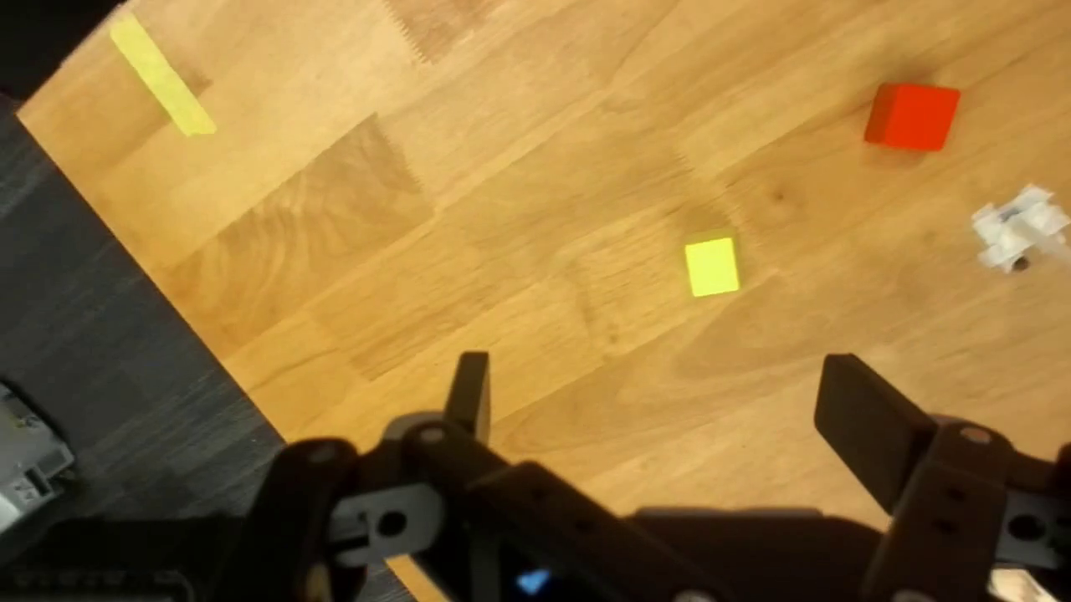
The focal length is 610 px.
If x-coordinates increased from the right edge toward the left edge, would the small red cube at (913, 111) have a lower x-coordinate than the yellow block at (712, 253)? -> Yes
Pulling the yellow block at (712, 253) toward the side edge of the photo it's farthest from: left or right? -> Left
In a coordinate system for this image where y increases upward, would the small red cube at (913, 111) get a higher y value than the yellow block at (712, 253)? -> Yes
